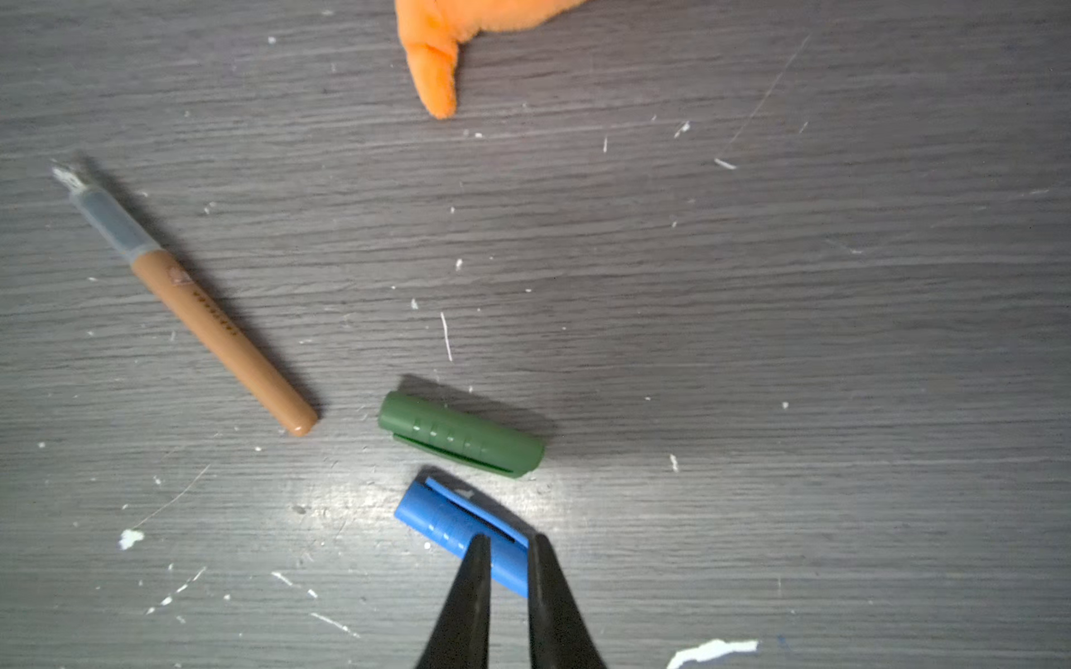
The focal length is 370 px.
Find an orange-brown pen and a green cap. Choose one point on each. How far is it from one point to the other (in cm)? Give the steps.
Orange-brown pen: at (154, 266), depth ≈ 13.1 cm
Green cap: at (455, 435), depth ≈ 13.0 cm
Offset in the image plane ≈ 11.9 cm
Depth offset = 13.1 - 13.0 = 0.1 cm
Straight-line distance = √(offset in the image plane² + depth offset²) = √(11.9² + 0.1²) = 11.9 cm
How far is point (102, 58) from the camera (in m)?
0.134
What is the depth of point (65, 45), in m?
0.135
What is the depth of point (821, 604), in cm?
13.8
